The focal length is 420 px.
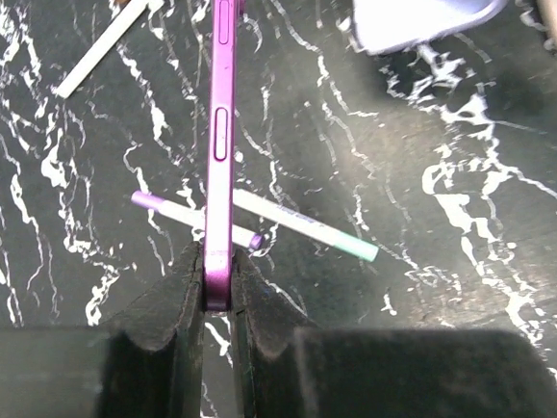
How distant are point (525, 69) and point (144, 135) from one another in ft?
0.968

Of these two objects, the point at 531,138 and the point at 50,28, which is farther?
the point at 50,28

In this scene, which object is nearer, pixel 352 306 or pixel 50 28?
pixel 352 306

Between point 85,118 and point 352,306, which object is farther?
point 85,118

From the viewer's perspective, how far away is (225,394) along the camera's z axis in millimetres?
350

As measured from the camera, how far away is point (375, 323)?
1.062 feet

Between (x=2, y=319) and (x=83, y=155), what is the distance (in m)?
0.200

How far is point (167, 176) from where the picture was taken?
1.183 feet

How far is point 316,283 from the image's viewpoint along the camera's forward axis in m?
0.333

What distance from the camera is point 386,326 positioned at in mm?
322

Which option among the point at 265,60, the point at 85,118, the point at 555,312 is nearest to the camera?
the point at 555,312

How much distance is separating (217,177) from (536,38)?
282mm

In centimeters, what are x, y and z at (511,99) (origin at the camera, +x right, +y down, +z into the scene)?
(15.7, -7.4, 30.3)

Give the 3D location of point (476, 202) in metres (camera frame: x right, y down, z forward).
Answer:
(0.136, -0.004, 0.308)

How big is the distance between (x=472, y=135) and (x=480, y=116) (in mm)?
14

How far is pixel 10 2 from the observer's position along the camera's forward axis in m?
0.401

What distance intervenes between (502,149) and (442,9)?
12.8 centimetres

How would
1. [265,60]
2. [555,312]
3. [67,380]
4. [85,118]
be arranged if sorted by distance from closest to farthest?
[67,380] < [555,312] < [265,60] < [85,118]

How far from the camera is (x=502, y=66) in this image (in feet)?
0.998

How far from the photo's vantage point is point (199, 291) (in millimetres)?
113

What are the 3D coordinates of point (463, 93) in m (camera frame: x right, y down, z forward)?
(0.128, -0.081, 0.309)

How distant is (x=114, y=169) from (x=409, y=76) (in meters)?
0.260

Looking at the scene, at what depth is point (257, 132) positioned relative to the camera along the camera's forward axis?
34.2cm
